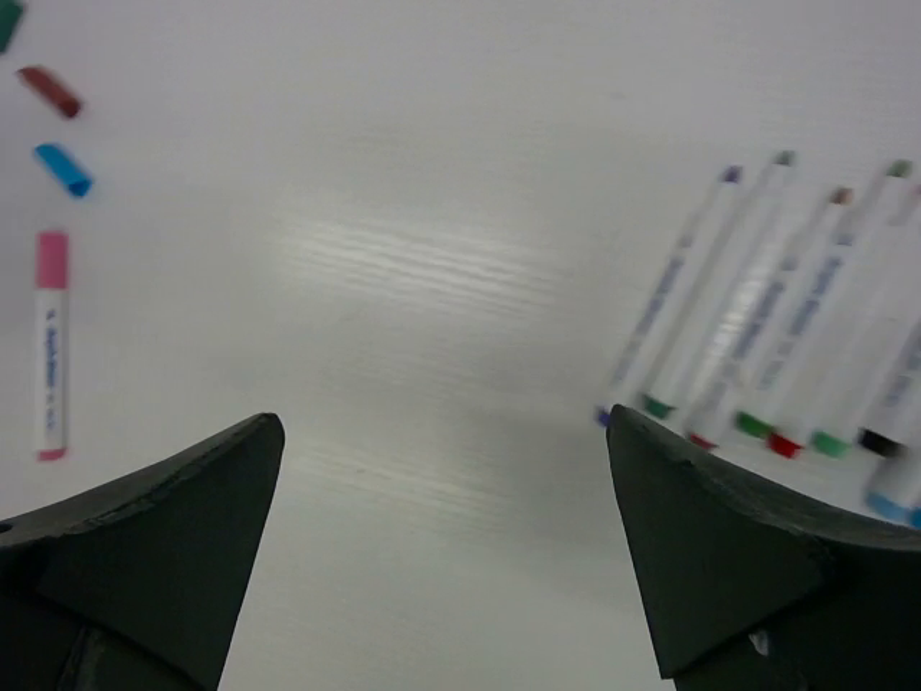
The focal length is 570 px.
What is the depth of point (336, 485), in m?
0.266
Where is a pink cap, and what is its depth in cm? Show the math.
Location: (52, 241)
Endpoints: (51, 231), (51, 288)
Span in the image = 288 - 231 = 57 px
Real span ≈ 3.0 cm
Distance from the camera = focal length · real span / span in the image = 570 · 3.0 / 57 = 30.0 cm
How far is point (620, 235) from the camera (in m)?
0.230
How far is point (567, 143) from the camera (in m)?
0.234
